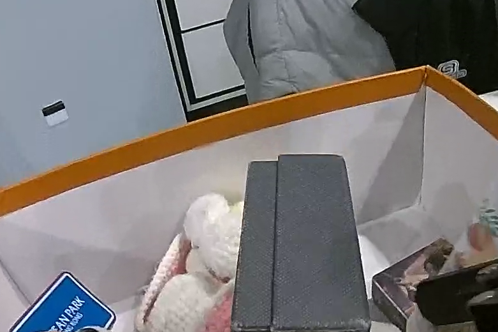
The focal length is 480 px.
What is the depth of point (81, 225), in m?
0.261
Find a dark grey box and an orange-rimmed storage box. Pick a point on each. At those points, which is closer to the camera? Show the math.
Dark grey box: pixel (298, 303), depth ≈ 10.9 cm
Orange-rimmed storage box: pixel (187, 137), depth ≈ 25.5 cm
Depths: 10.9 < 25.5
Answer: dark grey box
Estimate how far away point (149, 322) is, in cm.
24.4
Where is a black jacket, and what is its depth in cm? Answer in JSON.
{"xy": [441, 9], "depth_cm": 67.2}
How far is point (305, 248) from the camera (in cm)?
12.2
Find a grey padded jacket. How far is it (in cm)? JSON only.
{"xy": [308, 2], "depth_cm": 73.2}
